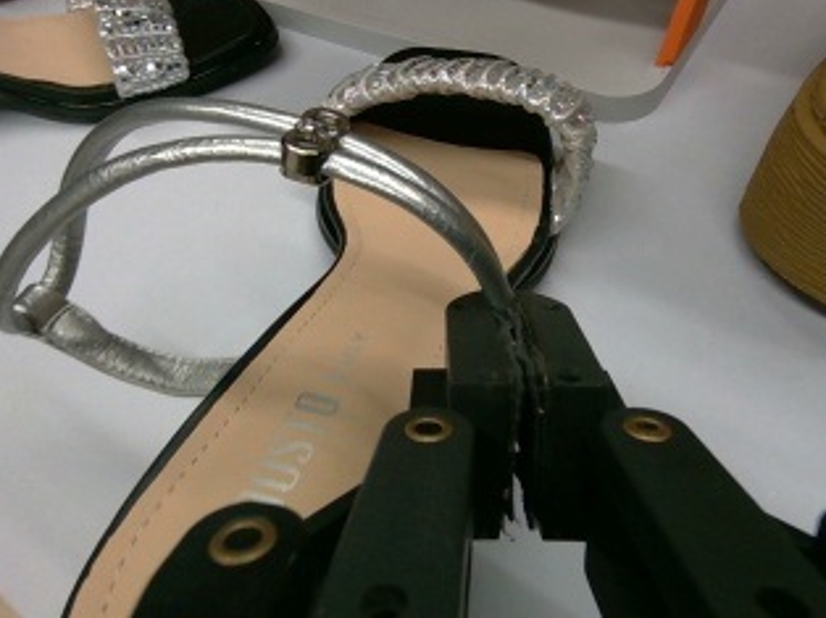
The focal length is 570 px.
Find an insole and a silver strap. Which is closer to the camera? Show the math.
Insole: at (280, 445), depth ≈ 10.3 cm
Silver strap: at (140, 38), depth ≈ 23.8 cm
Compare the depths: 10.3 < 23.8
Answer: insole
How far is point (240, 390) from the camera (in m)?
0.12
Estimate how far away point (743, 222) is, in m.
0.19
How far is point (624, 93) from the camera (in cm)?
22.8
